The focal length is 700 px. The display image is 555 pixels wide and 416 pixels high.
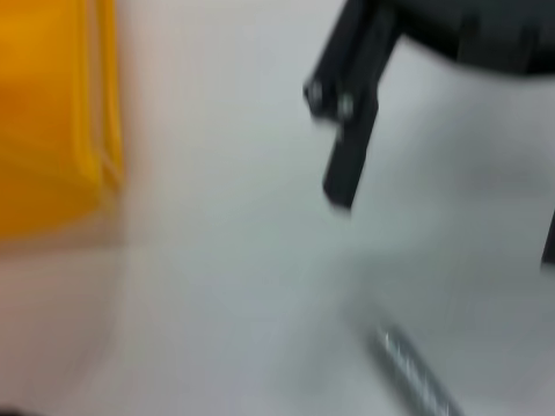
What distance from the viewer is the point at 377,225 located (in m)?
0.32

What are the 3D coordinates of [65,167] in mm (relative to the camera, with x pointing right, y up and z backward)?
(-78, 15, -260)

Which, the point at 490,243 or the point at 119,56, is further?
the point at 119,56

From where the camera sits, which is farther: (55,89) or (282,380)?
(55,89)

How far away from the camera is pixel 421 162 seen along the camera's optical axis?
32.8 cm

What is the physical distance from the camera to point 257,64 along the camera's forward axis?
359 millimetres

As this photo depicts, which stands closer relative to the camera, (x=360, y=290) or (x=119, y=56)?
(x=360, y=290)

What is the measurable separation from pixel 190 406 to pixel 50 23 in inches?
8.07

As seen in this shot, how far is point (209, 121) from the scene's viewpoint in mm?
347

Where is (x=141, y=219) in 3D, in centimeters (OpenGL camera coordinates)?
(-6.3, -0.5, -32.8)

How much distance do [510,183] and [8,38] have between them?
10.05 inches

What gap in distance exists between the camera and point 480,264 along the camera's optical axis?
0.993 ft

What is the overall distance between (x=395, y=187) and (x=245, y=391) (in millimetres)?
114

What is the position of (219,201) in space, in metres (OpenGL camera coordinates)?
(-0.027, 0.003, -0.329)

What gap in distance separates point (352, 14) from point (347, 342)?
5.74 inches

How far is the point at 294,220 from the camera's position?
32.1 cm

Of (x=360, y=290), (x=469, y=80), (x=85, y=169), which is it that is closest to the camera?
(x=85, y=169)

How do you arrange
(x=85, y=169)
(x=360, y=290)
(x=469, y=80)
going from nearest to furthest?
(x=85, y=169) < (x=360, y=290) < (x=469, y=80)

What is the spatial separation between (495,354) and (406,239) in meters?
0.06

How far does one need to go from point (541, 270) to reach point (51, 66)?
0.826ft

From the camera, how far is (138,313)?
309 millimetres

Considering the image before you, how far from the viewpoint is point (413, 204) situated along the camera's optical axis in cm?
32.0

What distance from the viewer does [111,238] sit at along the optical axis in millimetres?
325
